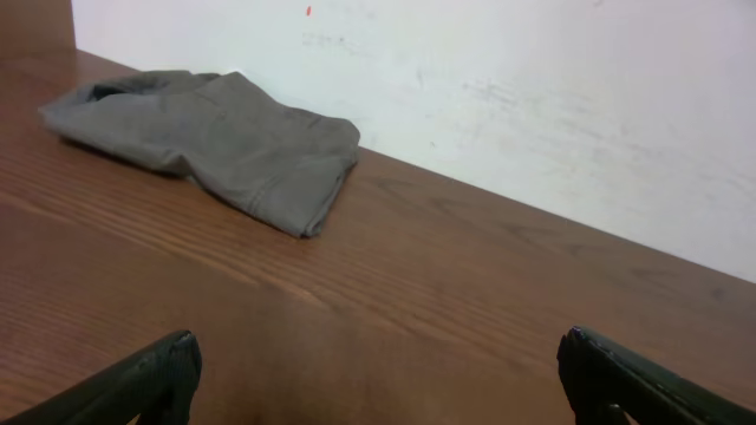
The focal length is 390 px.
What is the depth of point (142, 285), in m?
0.284
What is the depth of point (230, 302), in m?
0.295
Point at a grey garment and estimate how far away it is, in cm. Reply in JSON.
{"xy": [190, 124], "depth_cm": 42.4}
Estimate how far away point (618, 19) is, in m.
0.476
